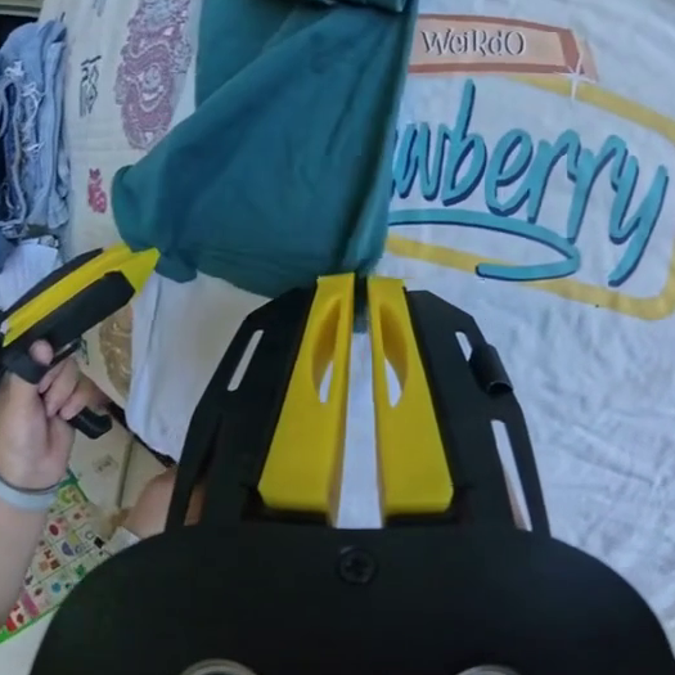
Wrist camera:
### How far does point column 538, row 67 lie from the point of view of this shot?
3.9 inches

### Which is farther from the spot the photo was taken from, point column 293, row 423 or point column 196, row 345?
point column 196, row 345

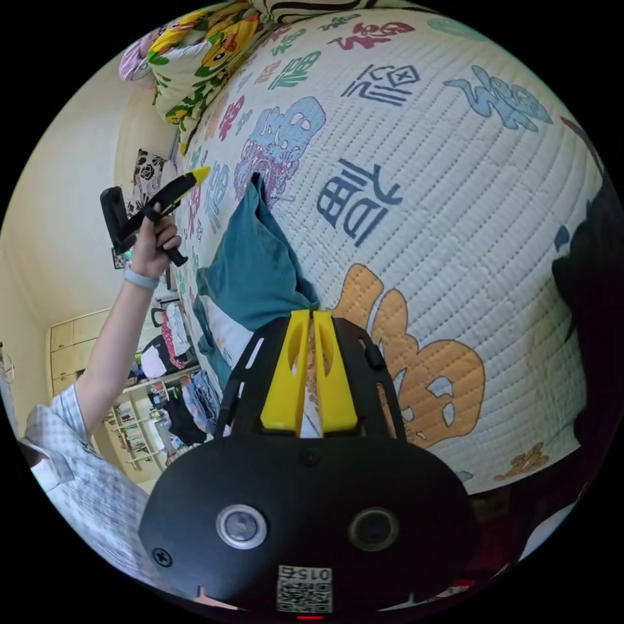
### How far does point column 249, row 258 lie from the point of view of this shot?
9.2 inches

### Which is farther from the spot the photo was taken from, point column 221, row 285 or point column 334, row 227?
point column 221, row 285

